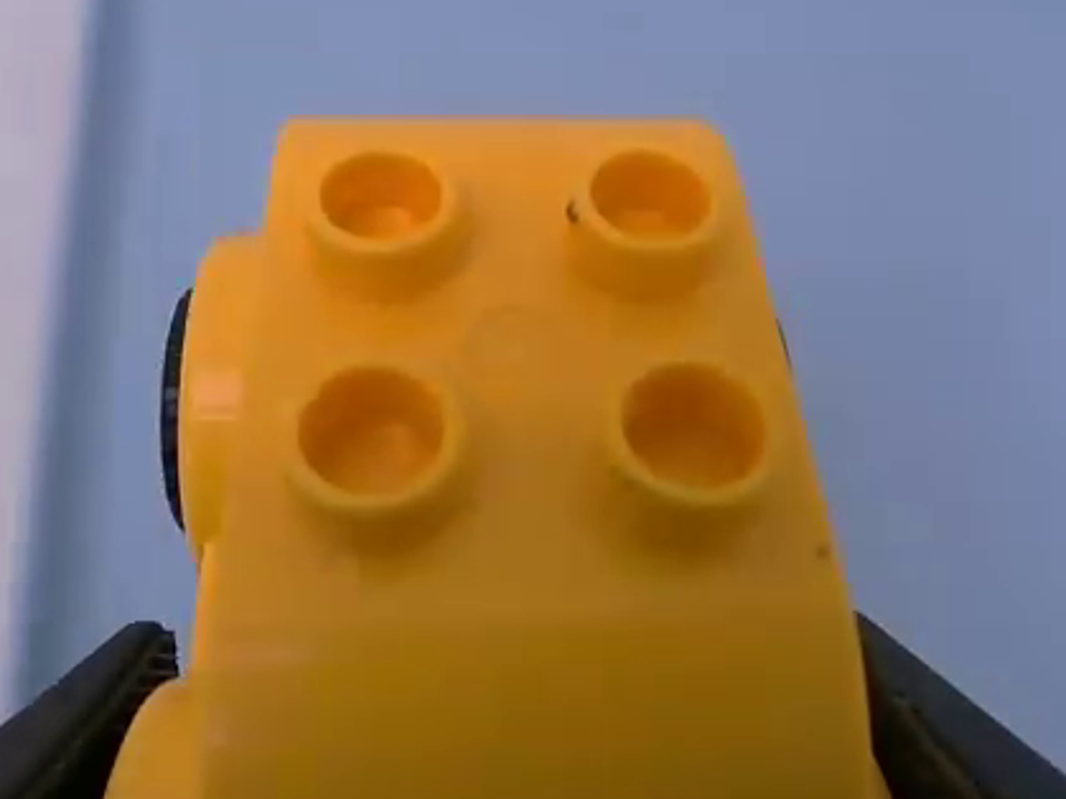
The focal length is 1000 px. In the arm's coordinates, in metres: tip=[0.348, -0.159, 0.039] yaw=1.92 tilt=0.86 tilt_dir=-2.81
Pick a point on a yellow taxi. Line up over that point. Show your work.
Yellow taxi: at (520, 555)
Where the gripper would land: (491, 675)
Gap right in the picture ~ 0.001 m
Gap up in the picture ~ 0.006 m
Picture right, in the arm's axes = (cos(yaw), sin(yaw)) = (cos(1.92), sin(1.92)) = (-0.342, 0.940)
Picture up, in the arm's axes = (-sin(yaw), cos(yaw)) = (-0.940, -0.342)
Move = gap right * picture right + gap up * picture up = 0.001 * (-0.342, 0.940) + 0.006 * (-0.940, -0.342) = (-0.006, -0.001) m
New position = tip + move = (0.348, -0.159) + (-0.006, -0.001) = (0.342, -0.160) m
Distance to move = sqrt((-0.006)**2 + (-0.001)**2) = 0.006 m
Lined up before moving (within 0.02 m)? 0.006 < 0.02, so yes
